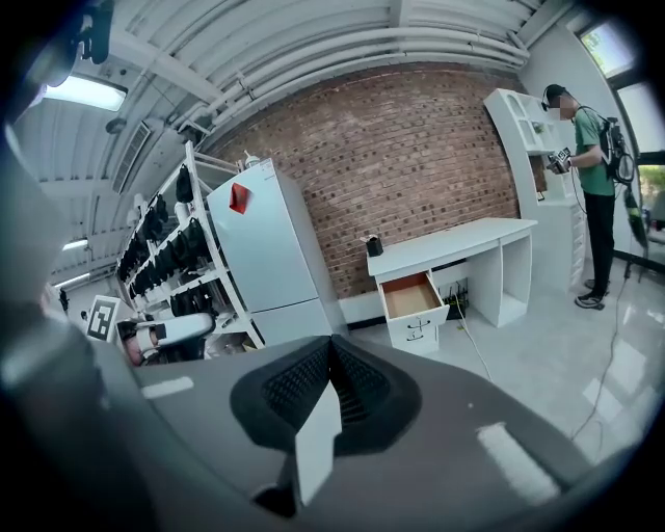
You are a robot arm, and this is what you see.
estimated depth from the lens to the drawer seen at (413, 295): 35.2in
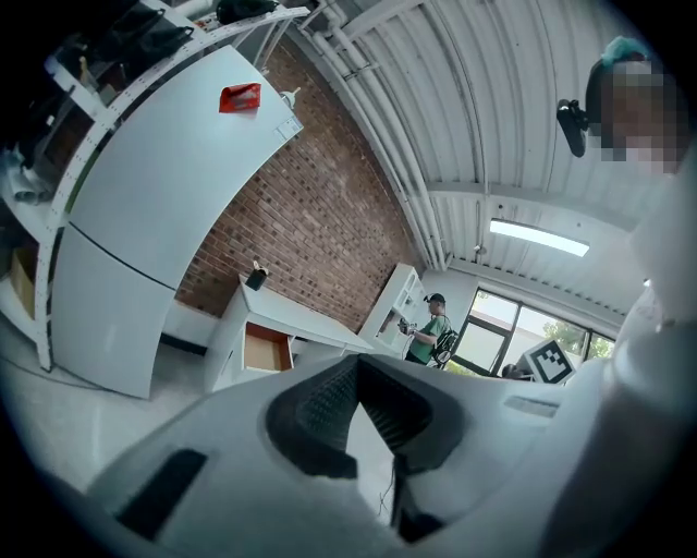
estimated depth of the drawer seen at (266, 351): 33.0in
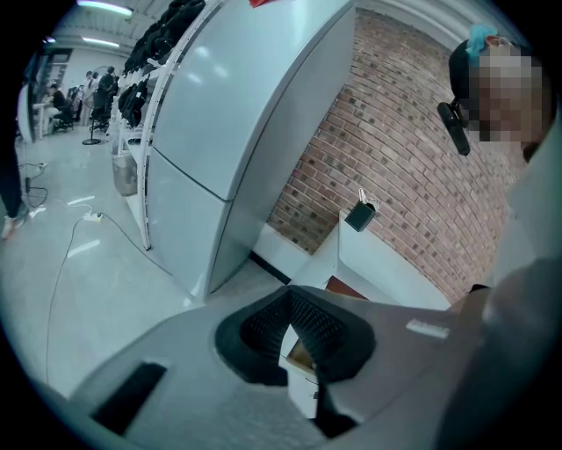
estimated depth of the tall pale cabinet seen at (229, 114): 10.1in
